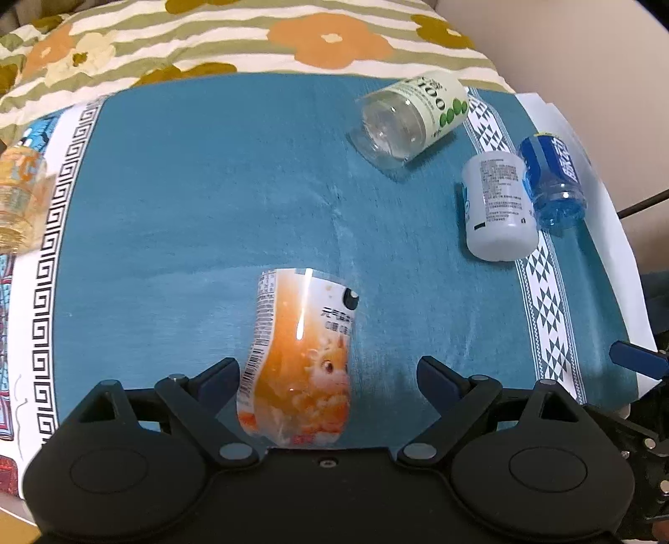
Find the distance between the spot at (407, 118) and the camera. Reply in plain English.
Measured from the camera, the spot at (407, 118) is 20.3cm away.
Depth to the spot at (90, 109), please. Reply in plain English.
The range from the camera to the spot at (90, 109) is 21.7cm.
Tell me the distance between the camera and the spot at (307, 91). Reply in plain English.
The depth of the spot at (307, 91) is 26.1cm.
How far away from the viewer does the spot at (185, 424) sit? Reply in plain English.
The spot at (185, 424) is at a depth of 6.8cm.
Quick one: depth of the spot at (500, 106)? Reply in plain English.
The spot at (500, 106) is at a depth of 31.7cm.
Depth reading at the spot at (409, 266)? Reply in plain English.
Measured from the camera, the spot at (409, 266) is 22.7cm away.
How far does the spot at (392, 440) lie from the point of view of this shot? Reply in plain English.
Along the camera's viewing axis, the spot at (392, 440) is 19.2cm out.
